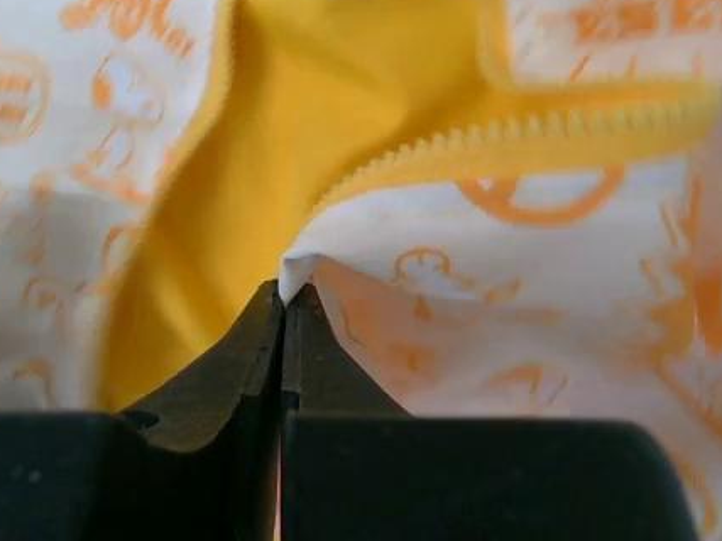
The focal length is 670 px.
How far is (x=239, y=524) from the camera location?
6.3cm

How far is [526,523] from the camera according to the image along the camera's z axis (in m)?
0.032

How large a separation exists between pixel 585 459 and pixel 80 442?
0.025 meters

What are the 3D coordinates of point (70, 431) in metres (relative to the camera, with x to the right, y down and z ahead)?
(-0.015, 0.008, 0.033)

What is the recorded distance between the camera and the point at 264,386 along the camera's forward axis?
0.302 feet

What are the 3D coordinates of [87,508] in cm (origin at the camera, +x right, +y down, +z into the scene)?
(-1.3, 1.2, 3.2)

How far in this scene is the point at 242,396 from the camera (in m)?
0.085

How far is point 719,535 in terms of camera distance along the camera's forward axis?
0.714 feet

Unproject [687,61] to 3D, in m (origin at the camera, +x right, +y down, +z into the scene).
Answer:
(0.097, -0.062, 0.198)

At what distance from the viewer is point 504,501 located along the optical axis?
0.033 meters

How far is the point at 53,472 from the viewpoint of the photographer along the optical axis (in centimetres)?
3.2

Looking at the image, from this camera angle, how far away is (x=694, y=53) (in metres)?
0.198

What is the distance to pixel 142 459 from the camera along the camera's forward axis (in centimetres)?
4.1
